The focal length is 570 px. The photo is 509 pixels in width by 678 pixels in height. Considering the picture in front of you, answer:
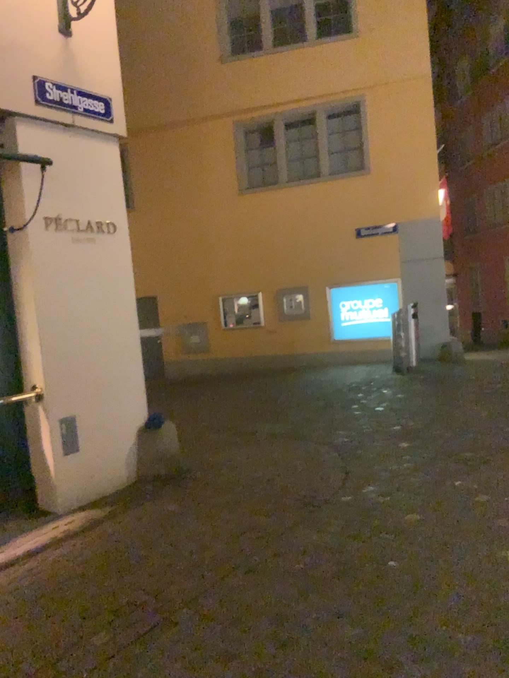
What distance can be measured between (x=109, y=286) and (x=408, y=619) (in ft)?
11.4

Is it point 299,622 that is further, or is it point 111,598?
point 111,598

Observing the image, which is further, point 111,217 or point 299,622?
point 111,217

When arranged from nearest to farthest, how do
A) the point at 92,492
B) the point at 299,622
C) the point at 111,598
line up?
the point at 299,622 < the point at 111,598 < the point at 92,492

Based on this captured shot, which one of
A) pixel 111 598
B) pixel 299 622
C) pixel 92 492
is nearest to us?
pixel 299 622

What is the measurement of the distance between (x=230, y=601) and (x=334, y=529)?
0.97 metres

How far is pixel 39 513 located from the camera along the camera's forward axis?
14.2 feet

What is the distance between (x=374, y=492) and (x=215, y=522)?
1.19m

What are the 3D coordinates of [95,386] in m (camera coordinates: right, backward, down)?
(-1.32, -4.76, 0.46)

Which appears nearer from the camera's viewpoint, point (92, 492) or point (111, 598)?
point (111, 598)

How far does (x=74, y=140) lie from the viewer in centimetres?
464

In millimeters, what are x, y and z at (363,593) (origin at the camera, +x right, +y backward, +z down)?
(544, -2820, 1298)

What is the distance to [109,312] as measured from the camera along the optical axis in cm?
488

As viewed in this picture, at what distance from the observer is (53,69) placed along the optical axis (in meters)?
4.46

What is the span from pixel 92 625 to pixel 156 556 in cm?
71

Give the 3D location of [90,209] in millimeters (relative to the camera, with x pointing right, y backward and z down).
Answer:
(-1363, -4750, -1022)

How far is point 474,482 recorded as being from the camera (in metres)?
4.19

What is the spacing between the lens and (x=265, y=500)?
14.1 ft

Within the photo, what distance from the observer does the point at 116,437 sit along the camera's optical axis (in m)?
4.89

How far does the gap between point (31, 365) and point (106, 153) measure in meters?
1.92

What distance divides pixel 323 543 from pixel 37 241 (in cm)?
303

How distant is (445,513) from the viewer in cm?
366

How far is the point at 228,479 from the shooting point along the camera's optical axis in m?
4.83
